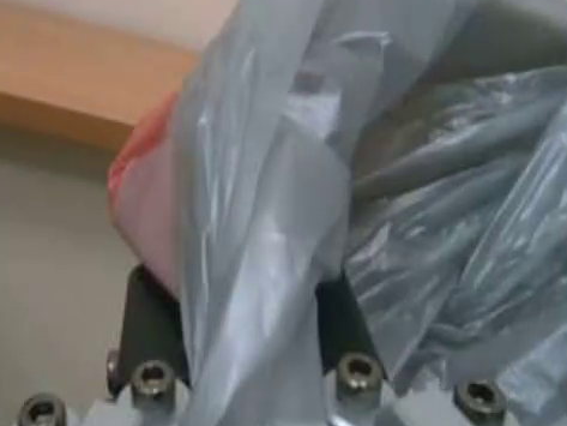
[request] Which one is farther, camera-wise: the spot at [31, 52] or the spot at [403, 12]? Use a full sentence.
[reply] Seen from the camera, of the spot at [31, 52] and the spot at [403, 12] the further one is the spot at [31, 52].
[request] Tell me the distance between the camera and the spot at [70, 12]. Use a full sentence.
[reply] The depth of the spot at [70, 12] is 22.7 in.
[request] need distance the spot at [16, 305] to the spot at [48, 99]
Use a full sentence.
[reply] The distance of the spot at [16, 305] from the spot at [48, 99] is about 3.8 in.
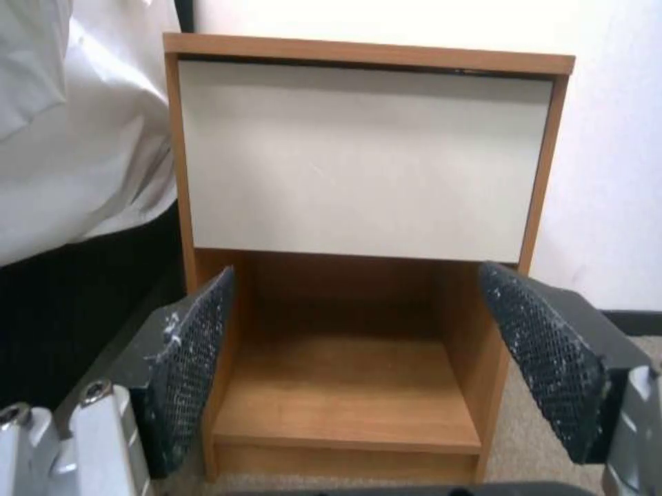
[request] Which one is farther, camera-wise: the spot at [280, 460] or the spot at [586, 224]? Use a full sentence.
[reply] Seen from the camera, of the spot at [280, 460] and the spot at [586, 224] the further one is the spot at [586, 224].
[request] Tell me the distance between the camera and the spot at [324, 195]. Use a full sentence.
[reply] The depth of the spot at [324, 195] is 14.2 in.
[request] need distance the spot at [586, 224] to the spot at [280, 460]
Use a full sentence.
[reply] The distance of the spot at [586, 224] from the spot at [280, 460] is about 28.0 in.
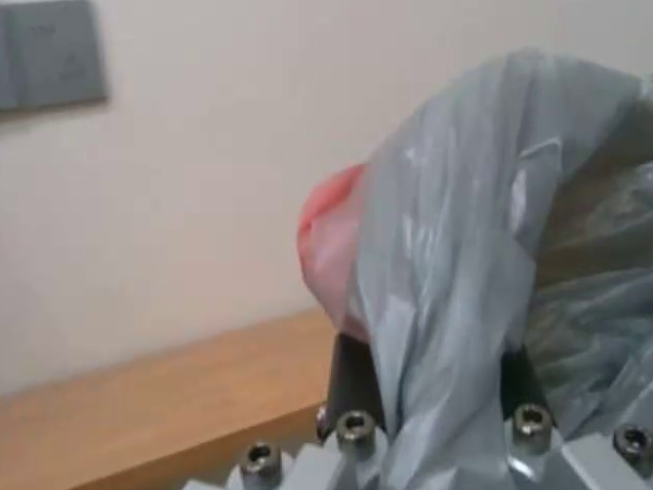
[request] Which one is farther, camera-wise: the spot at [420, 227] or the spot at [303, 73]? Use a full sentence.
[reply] Seen from the camera, of the spot at [420, 227] and the spot at [303, 73] the further one is the spot at [303, 73].
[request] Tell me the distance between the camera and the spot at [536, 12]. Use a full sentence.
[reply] The depth of the spot at [536, 12] is 30.1 in.
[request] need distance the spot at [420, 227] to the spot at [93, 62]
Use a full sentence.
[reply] The distance of the spot at [420, 227] from the spot at [93, 62] is about 22.9 in.
